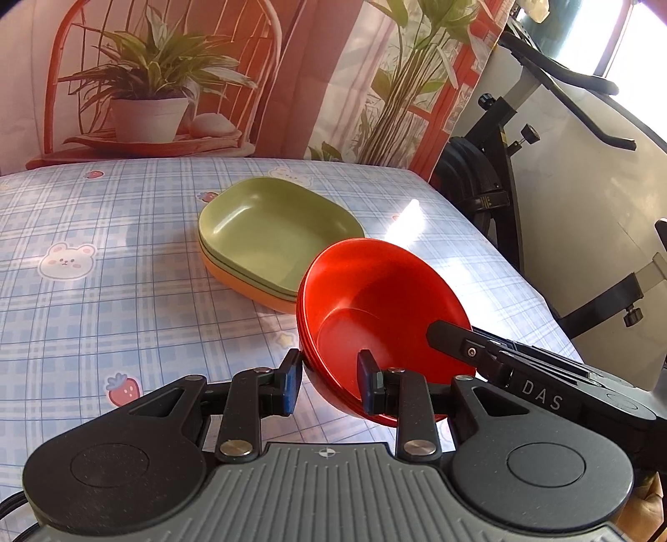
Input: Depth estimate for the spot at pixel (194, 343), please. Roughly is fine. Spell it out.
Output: nine inches
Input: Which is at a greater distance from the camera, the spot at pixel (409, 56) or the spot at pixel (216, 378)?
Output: the spot at pixel (409, 56)
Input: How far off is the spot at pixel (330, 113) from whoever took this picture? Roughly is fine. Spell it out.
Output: twenty-three inches
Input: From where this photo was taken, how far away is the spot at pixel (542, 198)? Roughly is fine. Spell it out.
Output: thirty-four inches
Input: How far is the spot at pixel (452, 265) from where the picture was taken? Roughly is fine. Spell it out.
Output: sixteen inches
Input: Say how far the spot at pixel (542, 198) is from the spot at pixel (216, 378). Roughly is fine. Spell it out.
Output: forty-four inches
